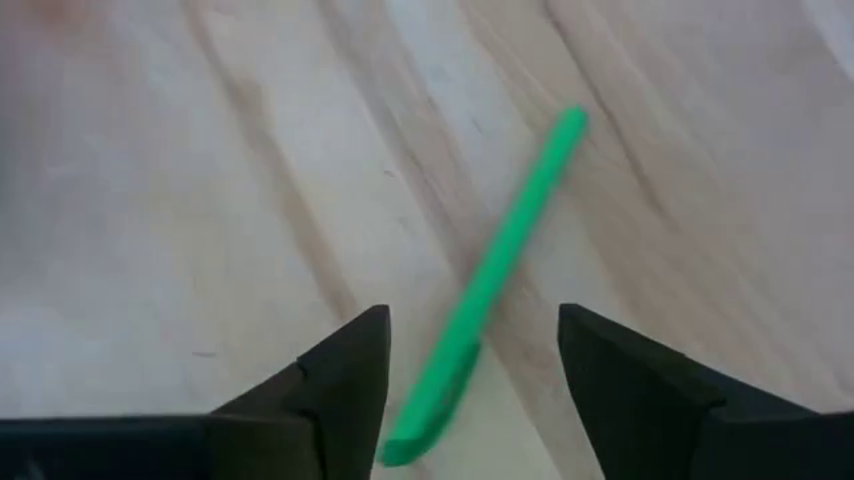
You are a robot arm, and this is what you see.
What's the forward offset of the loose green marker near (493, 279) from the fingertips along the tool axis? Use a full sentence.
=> The fingertips would draw level with the loose green marker near (493, 279) after a forward move of 4.3 cm.
